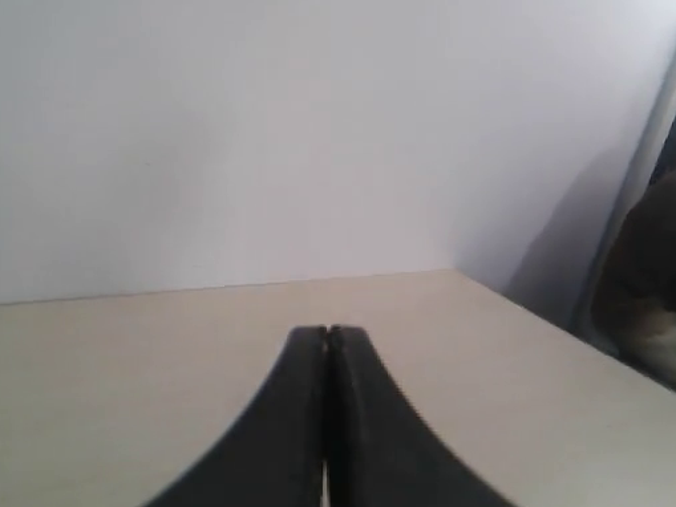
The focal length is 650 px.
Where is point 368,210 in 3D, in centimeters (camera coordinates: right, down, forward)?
(4.6, -6.5, 98.5)

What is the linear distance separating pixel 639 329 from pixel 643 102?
0.50 meters

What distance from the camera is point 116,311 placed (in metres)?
0.75

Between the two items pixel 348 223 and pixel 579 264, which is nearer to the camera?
pixel 348 223

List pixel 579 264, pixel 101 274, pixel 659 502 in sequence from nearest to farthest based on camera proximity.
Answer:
pixel 659 502 → pixel 101 274 → pixel 579 264

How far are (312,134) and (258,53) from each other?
0.469 feet

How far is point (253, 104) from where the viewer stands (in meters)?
0.78

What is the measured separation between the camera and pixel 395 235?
1050 millimetres

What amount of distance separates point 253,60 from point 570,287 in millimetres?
1016

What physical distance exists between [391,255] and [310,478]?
996 mm

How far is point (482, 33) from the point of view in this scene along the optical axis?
964mm

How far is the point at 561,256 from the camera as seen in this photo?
1.41 m

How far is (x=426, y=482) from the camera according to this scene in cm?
7.3

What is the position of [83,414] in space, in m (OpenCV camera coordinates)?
(-0.217, 0.137, 0.572)

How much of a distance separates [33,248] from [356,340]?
0.67 m

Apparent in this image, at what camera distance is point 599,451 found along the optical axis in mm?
719

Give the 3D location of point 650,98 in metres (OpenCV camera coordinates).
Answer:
(0.644, -0.320, 1.347)

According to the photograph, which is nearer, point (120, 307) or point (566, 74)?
point (120, 307)

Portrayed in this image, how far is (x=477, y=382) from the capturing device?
0.80 metres

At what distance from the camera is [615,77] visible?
1233 millimetres

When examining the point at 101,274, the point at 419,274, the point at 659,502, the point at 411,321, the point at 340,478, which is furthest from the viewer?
the point at 419,274

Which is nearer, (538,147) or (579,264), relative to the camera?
(538,147)

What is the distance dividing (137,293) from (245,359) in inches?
6.94
